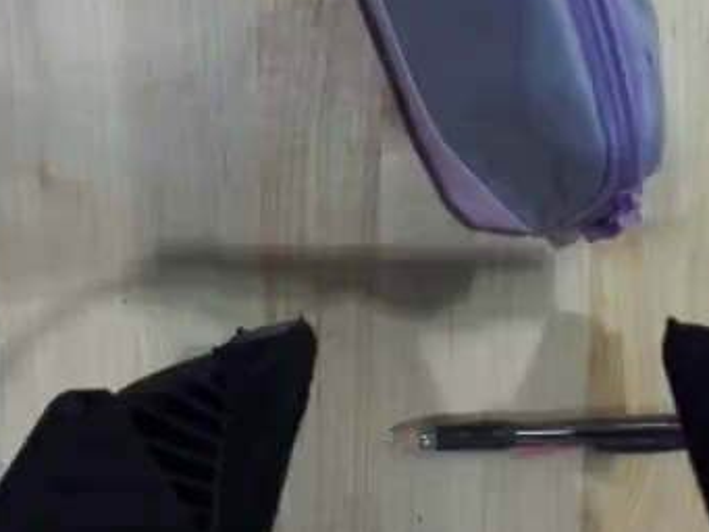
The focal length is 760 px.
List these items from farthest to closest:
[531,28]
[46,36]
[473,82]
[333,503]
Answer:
[333,503] → [46,36] → [473,82] → [531,28]

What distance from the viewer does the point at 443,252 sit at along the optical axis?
1.020 feet

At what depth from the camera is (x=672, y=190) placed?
1.038 feet

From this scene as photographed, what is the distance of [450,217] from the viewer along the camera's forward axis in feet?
1.02

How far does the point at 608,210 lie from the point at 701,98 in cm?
12.0

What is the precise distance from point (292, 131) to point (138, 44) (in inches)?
2.40

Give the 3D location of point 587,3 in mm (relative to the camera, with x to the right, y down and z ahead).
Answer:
(63, -72, 202)

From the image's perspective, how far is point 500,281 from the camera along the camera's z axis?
1.030 ft

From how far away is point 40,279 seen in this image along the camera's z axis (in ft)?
0.98

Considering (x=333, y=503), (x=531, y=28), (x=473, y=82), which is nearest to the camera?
(x=531, y=28)

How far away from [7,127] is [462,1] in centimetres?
17.0

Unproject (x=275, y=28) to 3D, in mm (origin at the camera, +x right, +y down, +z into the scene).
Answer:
(-28, -89, 298)

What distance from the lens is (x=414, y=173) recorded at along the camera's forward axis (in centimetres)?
30.7

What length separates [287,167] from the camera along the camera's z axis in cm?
30.3

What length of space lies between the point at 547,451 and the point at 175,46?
0.22m

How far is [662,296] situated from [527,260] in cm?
6.5

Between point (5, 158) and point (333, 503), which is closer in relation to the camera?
point (5, 158)

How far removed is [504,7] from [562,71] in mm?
25

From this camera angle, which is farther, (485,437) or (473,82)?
(485,437)

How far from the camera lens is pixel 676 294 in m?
0.32

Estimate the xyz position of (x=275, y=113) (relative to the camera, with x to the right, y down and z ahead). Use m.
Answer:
(-0.029, -0.058, 0.301)

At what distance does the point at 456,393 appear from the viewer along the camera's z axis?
31.6cm

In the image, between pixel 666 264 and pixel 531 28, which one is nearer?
pixel 531 28
